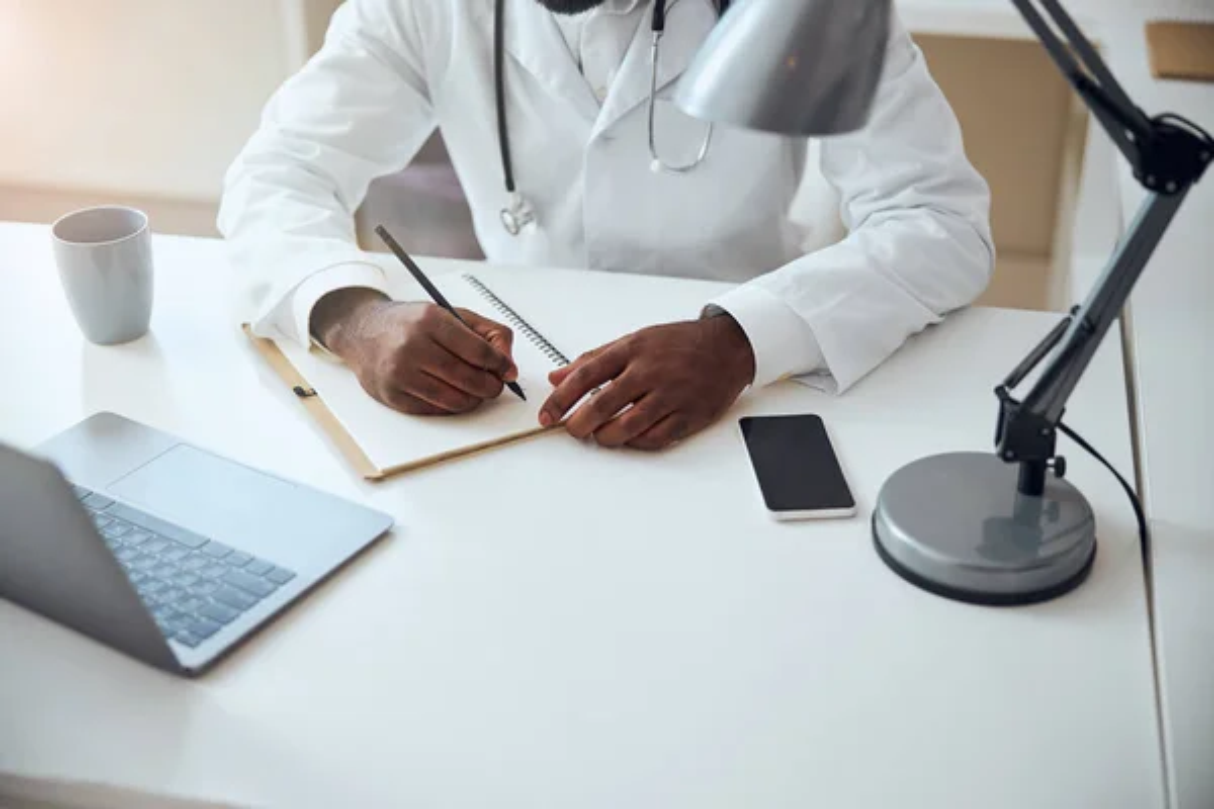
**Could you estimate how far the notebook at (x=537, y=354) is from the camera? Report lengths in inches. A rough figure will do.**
63

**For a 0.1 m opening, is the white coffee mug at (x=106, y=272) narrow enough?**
Yes.

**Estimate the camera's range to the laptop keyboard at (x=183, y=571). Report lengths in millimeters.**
1345

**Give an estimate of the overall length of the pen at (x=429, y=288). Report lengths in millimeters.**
189

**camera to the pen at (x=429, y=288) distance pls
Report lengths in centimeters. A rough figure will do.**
162

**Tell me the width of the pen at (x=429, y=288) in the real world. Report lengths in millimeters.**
8

